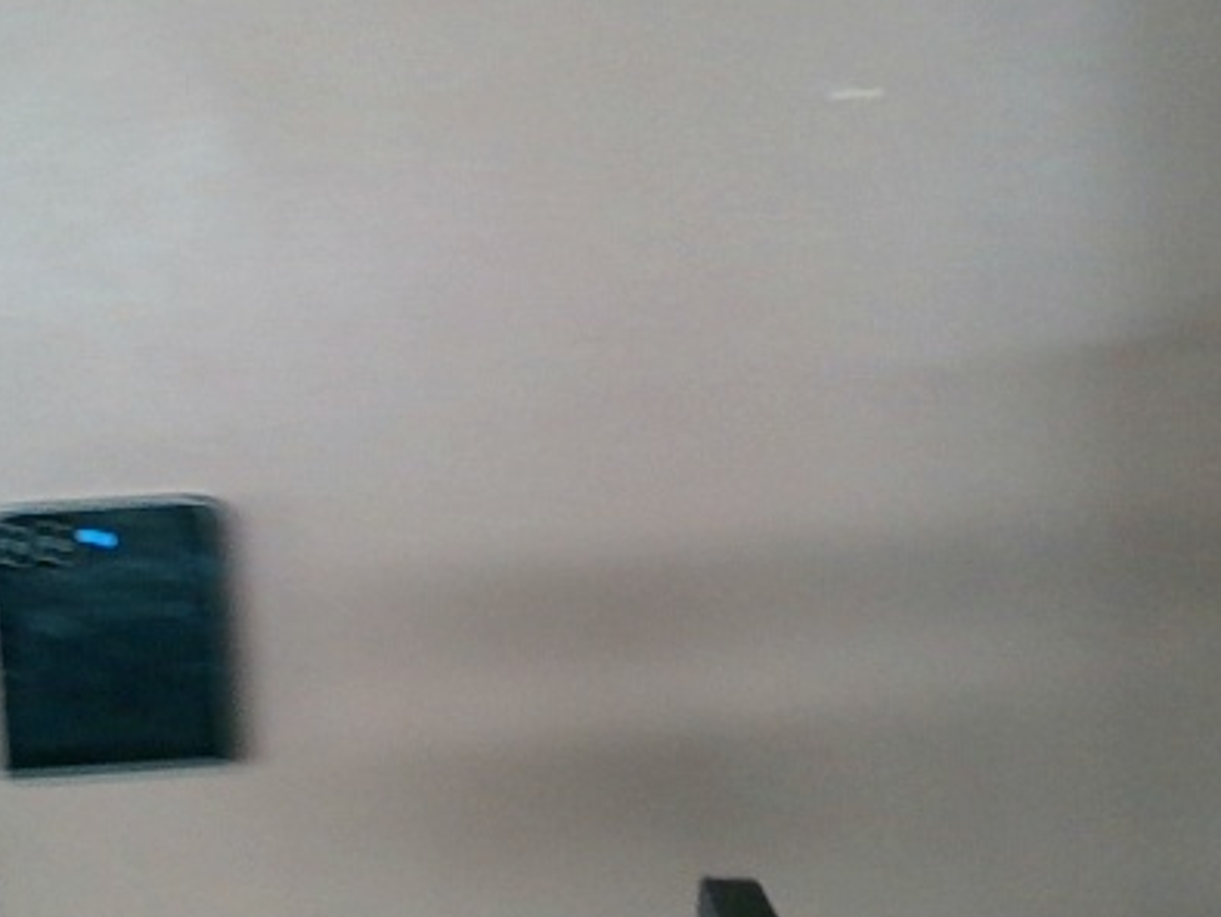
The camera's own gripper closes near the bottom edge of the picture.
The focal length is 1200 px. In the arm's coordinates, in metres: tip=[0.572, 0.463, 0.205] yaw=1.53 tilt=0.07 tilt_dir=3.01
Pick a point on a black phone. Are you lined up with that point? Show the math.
Black phone: at (113, 661)
Spot straight below the gripper: (390, 637)
Offset right in the picture ≈ -0.085 m
Offset up in the picture ≈ -0.006 m
Picture right, in the arm's axes = (cos(yaw), sin(yaw)) = (cos(1.53), sin(1.53)) = (0.041, 0.999)
Picture up, in the arm's axes = (-sin(yaw), cos(yaw)) = (-0.999, 0.041)
Move = offset right * picture right + offset up * picture up = -0.085 * (0.041, 0.999) + (-0.006) * (-0.999, 0.041) = (0.003, -0.085) m
Target = tip + move = (0.572, 0.463) + (0.003, -0.085) = (0.575, 0.378) m
Length of the move = sqrt(0.003^2 + (-0.085)^2) = 0.085 m
Lined up (within 0.02 m)? 0.085 >= 0.02, so no
